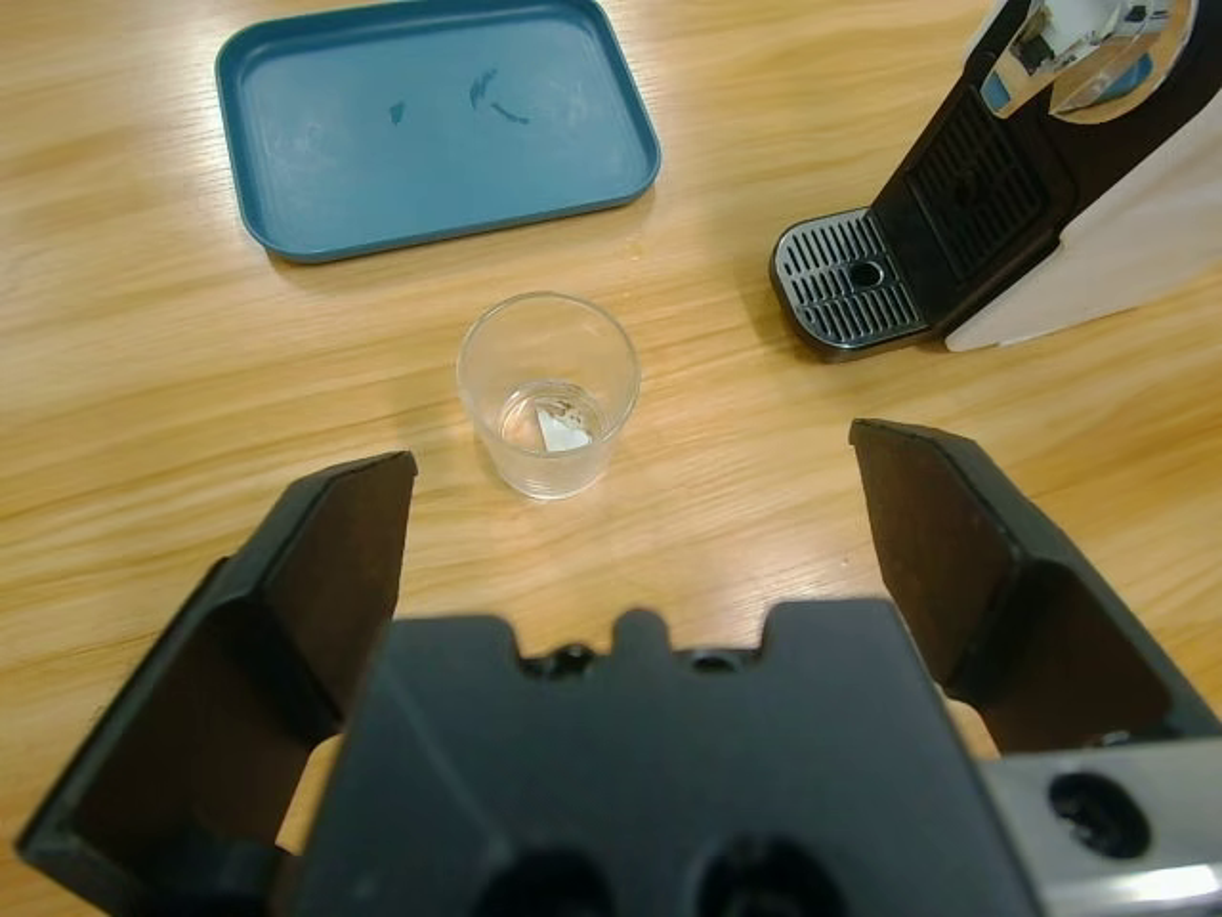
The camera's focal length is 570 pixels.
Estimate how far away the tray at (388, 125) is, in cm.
33.7
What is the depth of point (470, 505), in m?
0.29
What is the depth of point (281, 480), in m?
0.28
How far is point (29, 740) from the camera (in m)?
0.24
